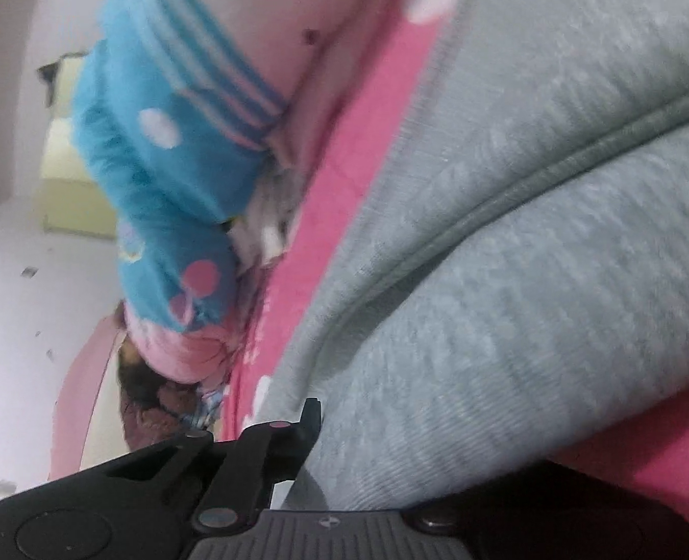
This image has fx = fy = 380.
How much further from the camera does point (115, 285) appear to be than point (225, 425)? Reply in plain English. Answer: The front-to-back separation from point (225, 425) back to point (115, 285) is 100.1 centimeters.
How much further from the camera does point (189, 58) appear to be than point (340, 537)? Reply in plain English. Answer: The front-to-back separation from point (340, 537) back to point (189, 58) is 23.4 centimeters.
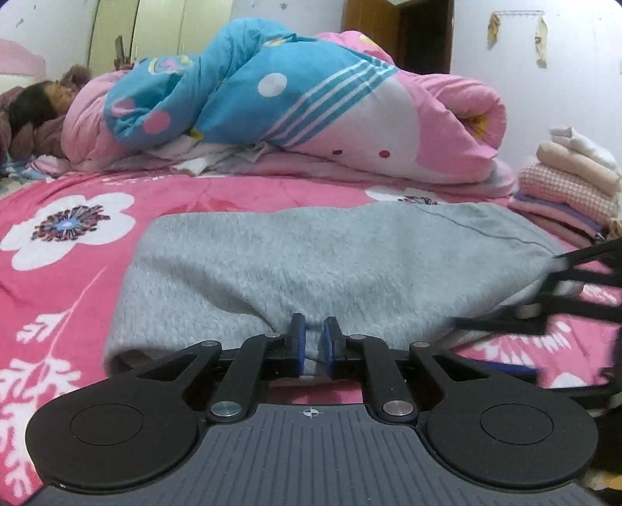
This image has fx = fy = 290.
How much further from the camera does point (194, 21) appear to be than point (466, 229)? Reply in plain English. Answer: The front-to-back separation from point (466, 229) back to point (194, 21) is 113.2 centimeters.
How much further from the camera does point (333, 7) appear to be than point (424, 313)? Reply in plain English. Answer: The front-to-back separation from point (424, 313) back to point (333, 7) is 190.5 centimeters.
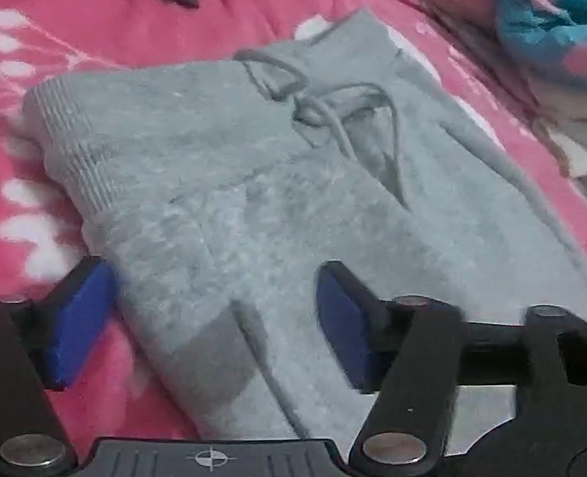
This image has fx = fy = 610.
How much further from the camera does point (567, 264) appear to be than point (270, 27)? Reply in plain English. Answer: The front-to-back separation from point (270, 27) back to point (567, 264) is 8.1 centimeters.
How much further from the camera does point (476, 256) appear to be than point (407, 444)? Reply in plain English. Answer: The front-to-back separation from point (407, 444) back to point (476, 256) is 26.4 centimeters.
